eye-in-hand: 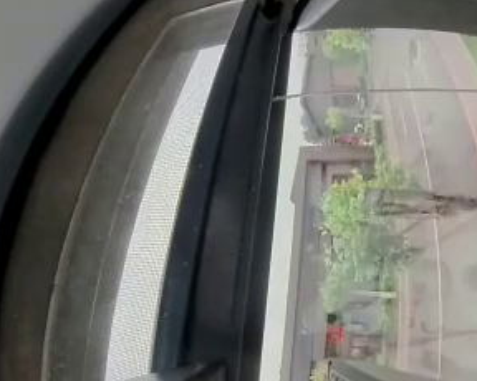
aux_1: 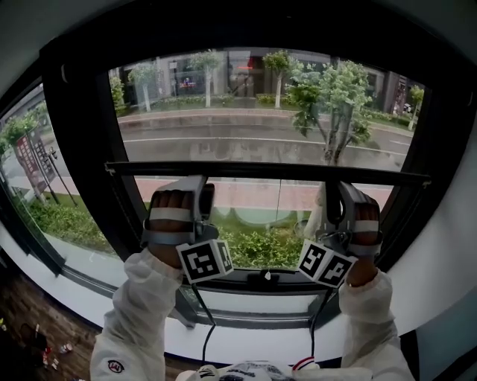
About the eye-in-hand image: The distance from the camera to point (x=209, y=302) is 3.9 inches.
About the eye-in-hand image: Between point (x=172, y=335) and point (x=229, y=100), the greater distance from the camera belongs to point (x=229, y=100).
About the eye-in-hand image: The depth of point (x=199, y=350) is 3.6 inches.
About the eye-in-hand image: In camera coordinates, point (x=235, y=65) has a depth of 5.9 inches.
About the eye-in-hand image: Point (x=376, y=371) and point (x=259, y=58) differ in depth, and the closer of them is point (x=376, y=371).
